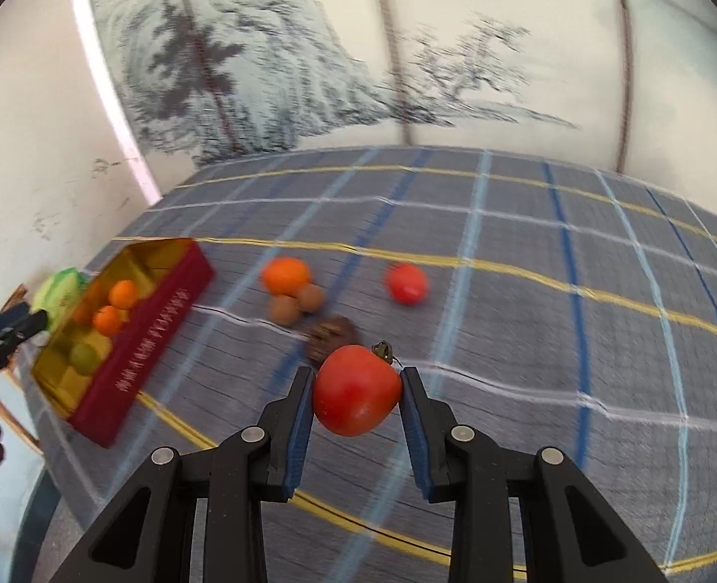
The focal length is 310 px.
- more distant of the cloth @ [558, 338] / the red tomato @ [359, 390]: the cloth
- the point at [483, 107] depth from viewpoint: 51 centimeters
- the point at [536, 72]-to-point at [299, 131] depth gap: 29 centimeters
